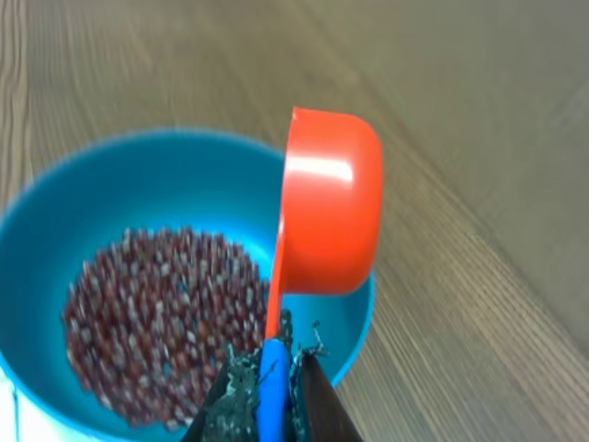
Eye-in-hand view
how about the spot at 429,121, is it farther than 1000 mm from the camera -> no
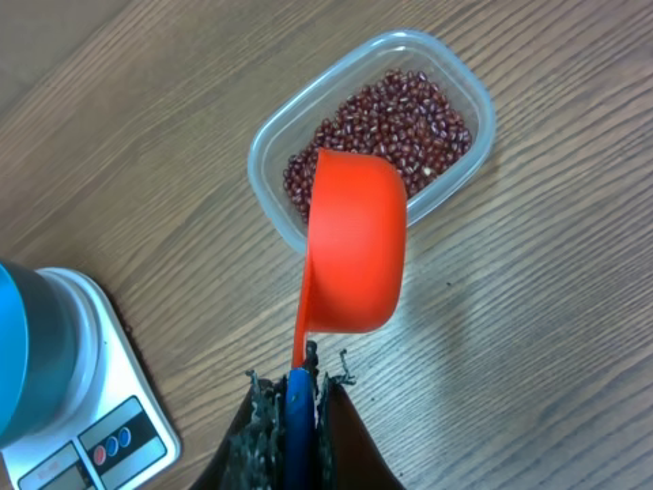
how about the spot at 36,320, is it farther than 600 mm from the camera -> no
